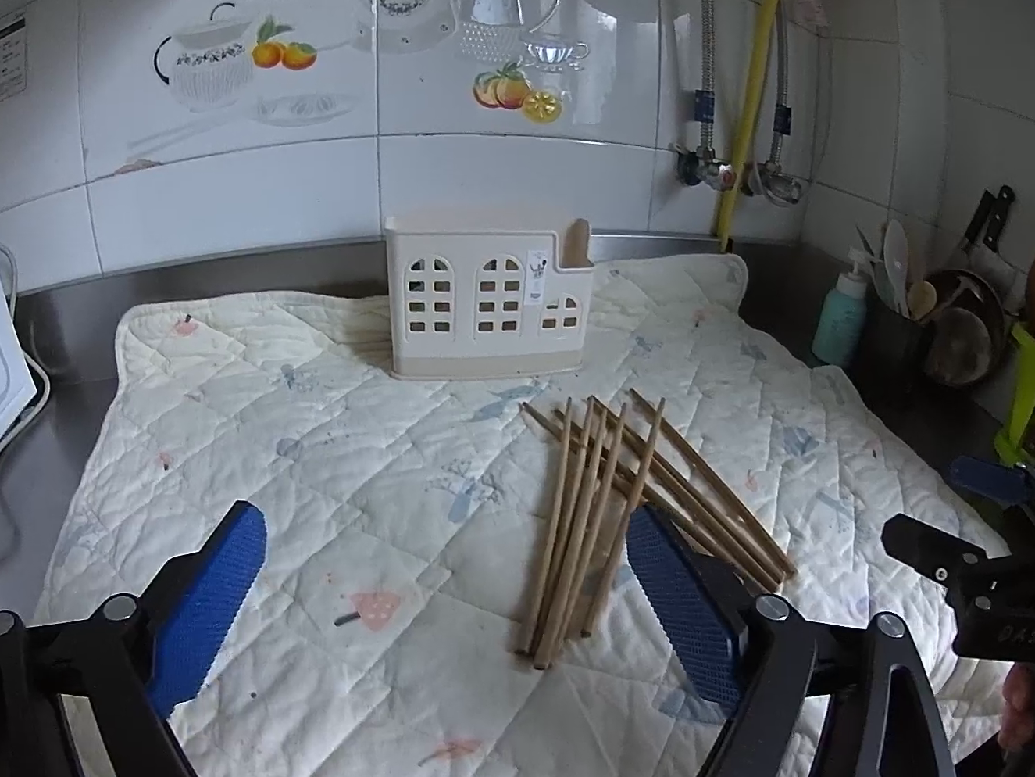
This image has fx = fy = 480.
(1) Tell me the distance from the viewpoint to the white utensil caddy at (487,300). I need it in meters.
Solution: 0.420
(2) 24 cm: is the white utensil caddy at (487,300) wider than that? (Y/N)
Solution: N
